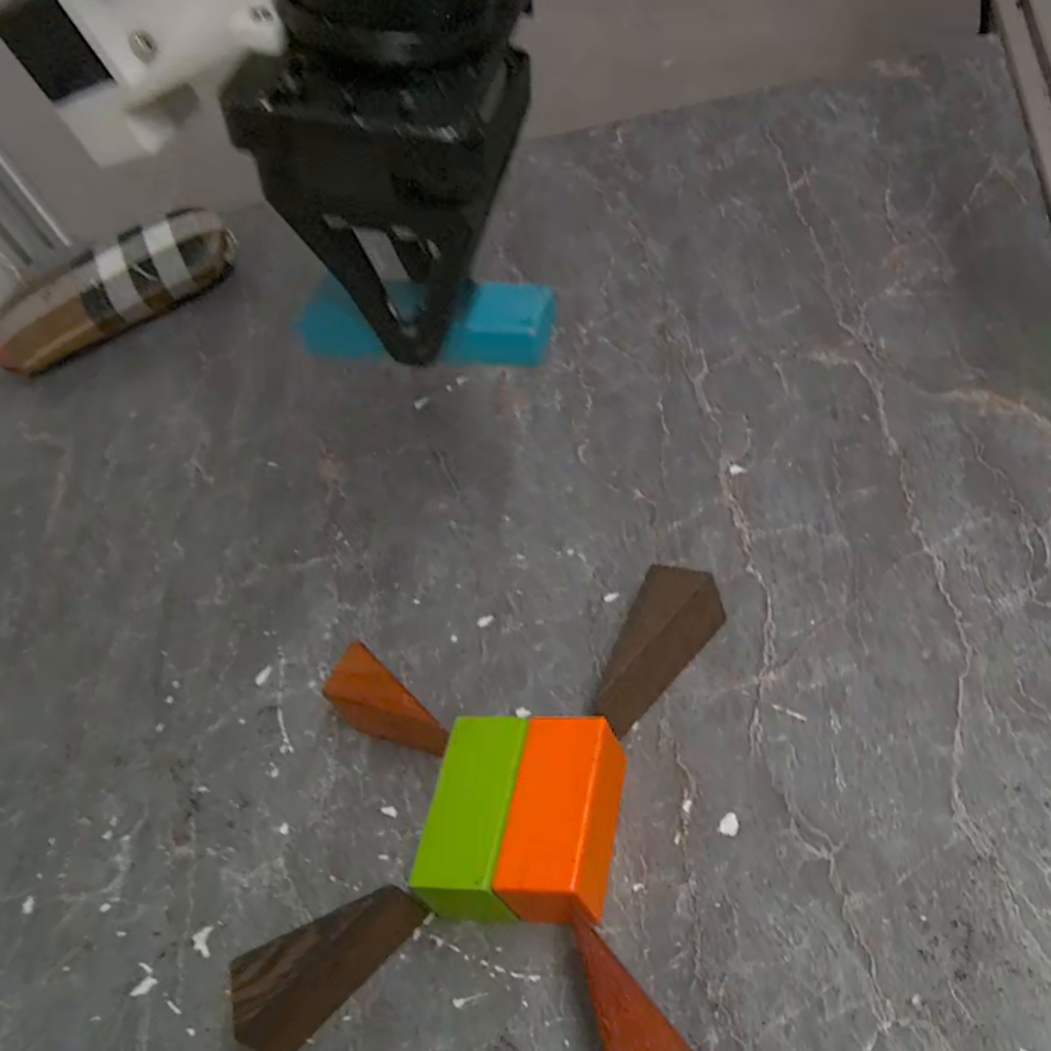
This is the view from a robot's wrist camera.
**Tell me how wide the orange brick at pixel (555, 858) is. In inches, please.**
1.4

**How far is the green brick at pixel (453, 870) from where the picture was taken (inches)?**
12.1

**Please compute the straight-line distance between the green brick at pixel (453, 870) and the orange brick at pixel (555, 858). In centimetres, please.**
3.5

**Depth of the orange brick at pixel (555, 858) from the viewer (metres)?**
0.302

